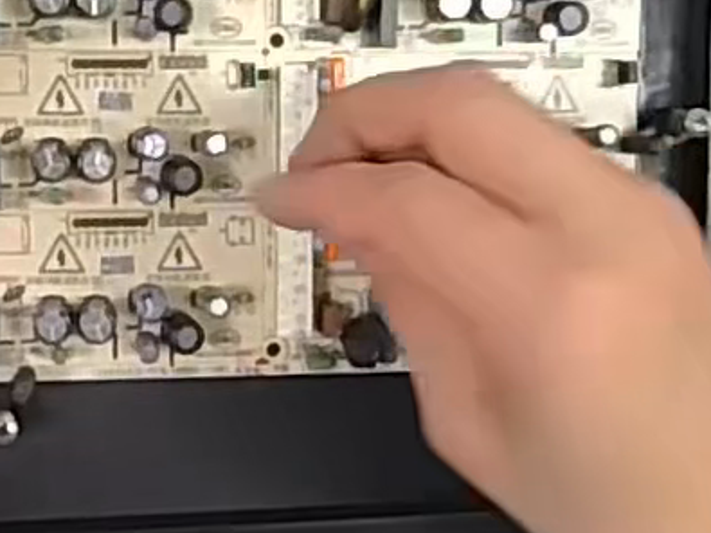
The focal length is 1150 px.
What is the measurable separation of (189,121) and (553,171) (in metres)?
0.112

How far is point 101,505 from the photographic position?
32.3 centimetres

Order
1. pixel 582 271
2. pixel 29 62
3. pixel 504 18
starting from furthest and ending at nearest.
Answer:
pixel 504 18 → pixel 29 62 → pixel 582 271

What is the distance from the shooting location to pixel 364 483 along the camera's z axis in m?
0.335

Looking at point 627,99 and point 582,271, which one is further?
point 627,99

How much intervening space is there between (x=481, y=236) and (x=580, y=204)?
0.067 ft

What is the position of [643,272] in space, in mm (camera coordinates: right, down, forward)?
(52, 1, 223)

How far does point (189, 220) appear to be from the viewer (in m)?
0.308

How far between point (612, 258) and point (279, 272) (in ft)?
0.370

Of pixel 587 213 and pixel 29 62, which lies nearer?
pixel 587 213

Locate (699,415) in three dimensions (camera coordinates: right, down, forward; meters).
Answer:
(0.061, 0.026, 0.224)

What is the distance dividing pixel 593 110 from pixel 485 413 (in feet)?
0.402

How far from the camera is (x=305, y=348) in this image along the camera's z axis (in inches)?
12.60

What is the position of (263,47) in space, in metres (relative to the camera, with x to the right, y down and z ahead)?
(-0.025, -0.059, 0.305)

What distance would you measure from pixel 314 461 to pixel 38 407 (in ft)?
0.259

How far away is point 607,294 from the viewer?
0.217 metres

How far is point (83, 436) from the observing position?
0.318 meters

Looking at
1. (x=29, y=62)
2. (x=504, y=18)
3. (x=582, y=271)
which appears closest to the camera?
(x=582, y=271)

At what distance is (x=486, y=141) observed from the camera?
0.765 feet

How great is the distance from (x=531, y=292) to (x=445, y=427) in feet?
0.157

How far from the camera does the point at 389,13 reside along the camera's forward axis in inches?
11.80

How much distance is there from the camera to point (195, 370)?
315 millimetres

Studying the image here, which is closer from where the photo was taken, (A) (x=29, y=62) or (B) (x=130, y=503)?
(A) (x=29, y=62)
